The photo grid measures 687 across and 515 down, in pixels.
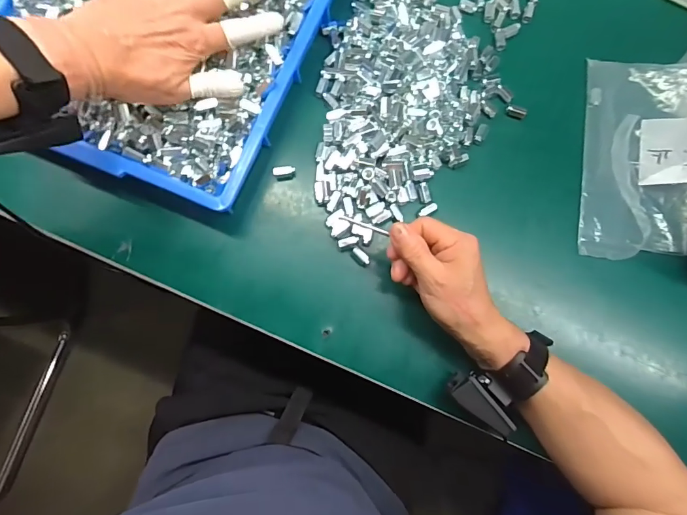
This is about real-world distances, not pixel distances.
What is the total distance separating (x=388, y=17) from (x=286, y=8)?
119 millimetres

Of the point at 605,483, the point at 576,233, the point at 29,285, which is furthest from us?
the point at 29,285

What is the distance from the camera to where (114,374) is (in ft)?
3.84

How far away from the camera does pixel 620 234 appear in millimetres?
425

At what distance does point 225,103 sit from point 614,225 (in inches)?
16.83

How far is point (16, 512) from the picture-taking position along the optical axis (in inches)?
42.89

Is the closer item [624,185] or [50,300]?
[624,185]

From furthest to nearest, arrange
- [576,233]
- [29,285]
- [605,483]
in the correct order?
[29,285] > [576,233] > [605,483]

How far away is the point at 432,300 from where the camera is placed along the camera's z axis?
14.19 inches

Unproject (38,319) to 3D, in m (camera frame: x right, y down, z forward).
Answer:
(-0.750, 0.153, 1.087)

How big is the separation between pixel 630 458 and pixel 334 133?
16.06 inches

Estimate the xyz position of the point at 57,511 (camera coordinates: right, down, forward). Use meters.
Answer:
(-0.726, 0.650, 1.118)

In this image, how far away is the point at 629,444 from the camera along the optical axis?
13.06 inches

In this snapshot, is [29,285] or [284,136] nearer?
[284,136]

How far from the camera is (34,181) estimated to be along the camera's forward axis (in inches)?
17.03

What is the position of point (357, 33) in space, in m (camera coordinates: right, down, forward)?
(0.017, -0.250, 0.458)

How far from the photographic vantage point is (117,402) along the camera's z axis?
1.17m

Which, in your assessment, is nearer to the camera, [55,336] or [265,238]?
[265,238]

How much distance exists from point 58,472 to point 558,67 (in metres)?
1.43

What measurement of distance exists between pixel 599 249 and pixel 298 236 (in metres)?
0.33

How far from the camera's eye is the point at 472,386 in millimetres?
371

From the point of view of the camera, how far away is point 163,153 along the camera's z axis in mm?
405

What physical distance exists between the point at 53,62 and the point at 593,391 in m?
0.50
